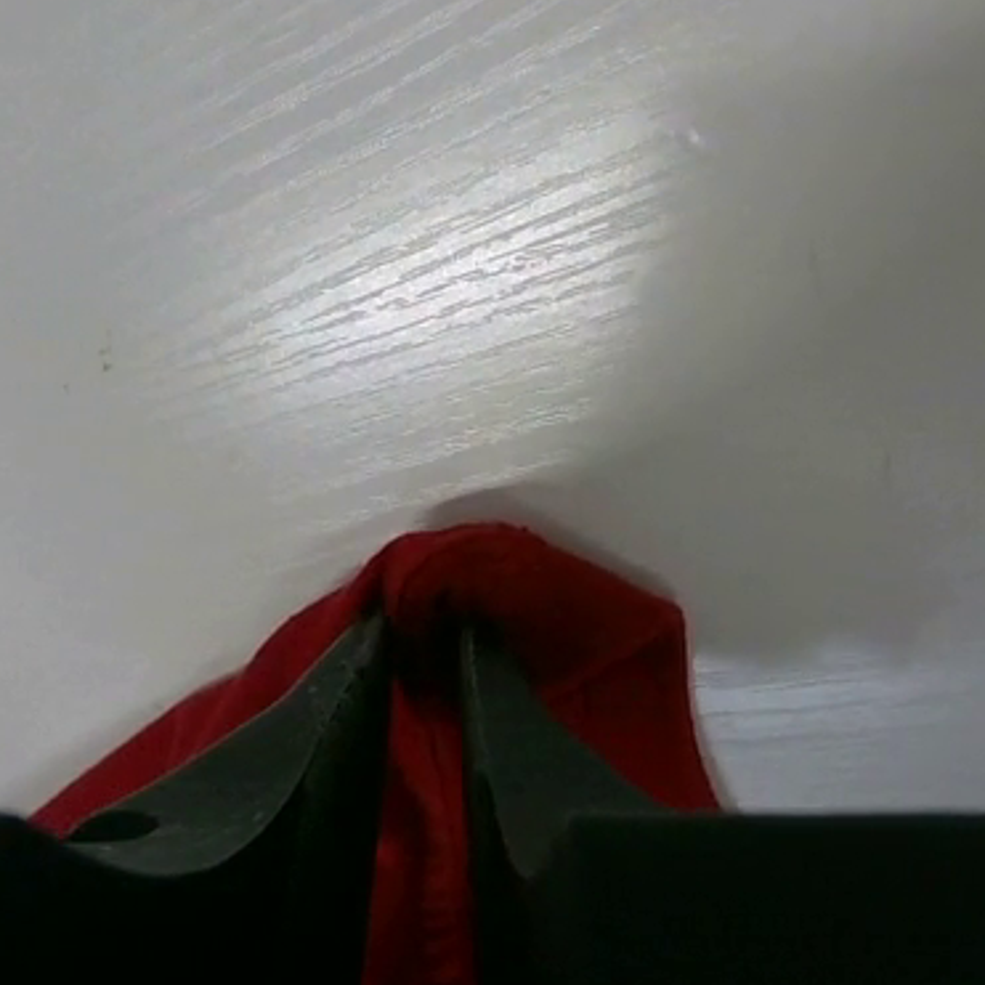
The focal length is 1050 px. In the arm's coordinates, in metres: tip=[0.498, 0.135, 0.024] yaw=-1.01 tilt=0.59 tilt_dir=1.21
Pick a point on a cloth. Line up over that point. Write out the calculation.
Cloth: at (604, 649)
Going straight down, the gripper lands at: (423, 635)
Offset right in the picture ≈ 0.026 m
Offset up in the picture ≈ 0.004 m
Picture right, in the arm's axes = (cos(yaw), sin(yaw)) = (cos(-1.01), sin(-1.01)) = (0.532, -0.847)
Picture up, in the arm's axes = (-sin(yaw), cos(yaw)) = (0.847, 0.532)
Move = offset right × picture right + offset up × picture up = 0.026 × (0.532, -0.847) + 0.004 × (0.847, 0.532) = (0.017, -0.020) m
New position = tip + move = (0.498, 0.135) + (0.017, -0.020) = (0.515, 0.115) m
Distance to move = √(0.017² + (-0.020)²) = 0.026 m
Lined up before moving (within 0.02 m)? 0.026 ≥ 0.02, so no
